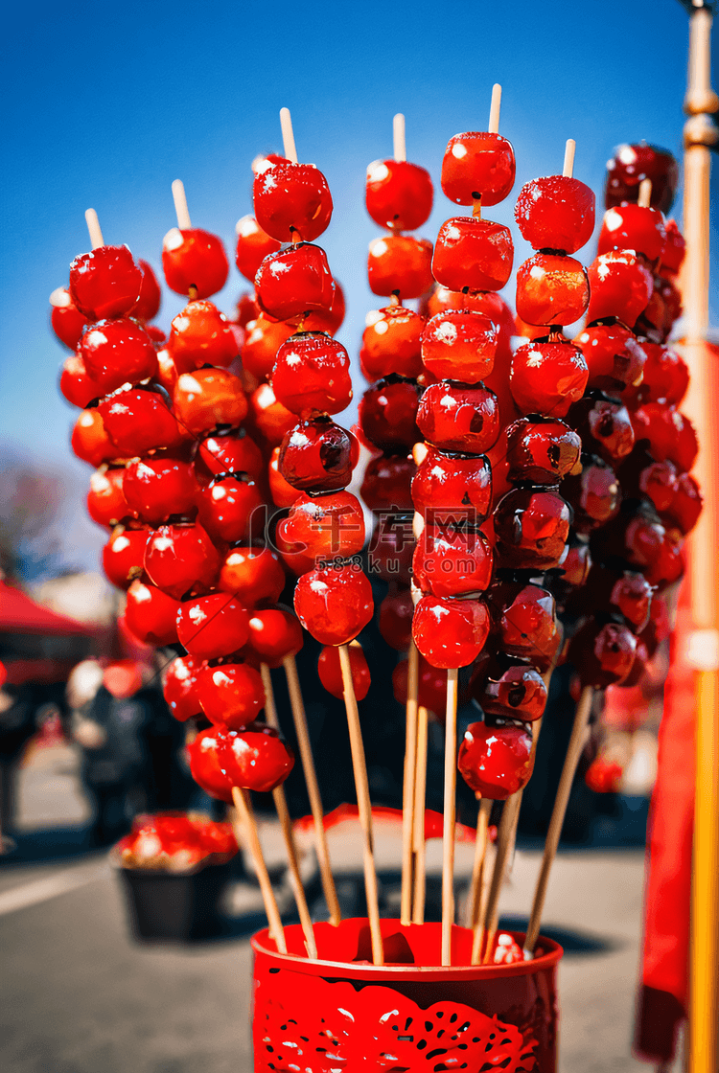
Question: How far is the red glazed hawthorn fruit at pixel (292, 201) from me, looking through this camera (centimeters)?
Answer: Roughly 48.4 cm

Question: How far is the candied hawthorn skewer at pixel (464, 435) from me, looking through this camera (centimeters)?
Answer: Roughly 46.5 cm

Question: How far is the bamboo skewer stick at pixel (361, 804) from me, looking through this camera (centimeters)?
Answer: Roughly 50.5 cm

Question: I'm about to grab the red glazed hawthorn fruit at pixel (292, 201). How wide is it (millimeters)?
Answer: Roughly 32 mm

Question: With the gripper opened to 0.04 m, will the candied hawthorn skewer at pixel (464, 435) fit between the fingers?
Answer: Yes

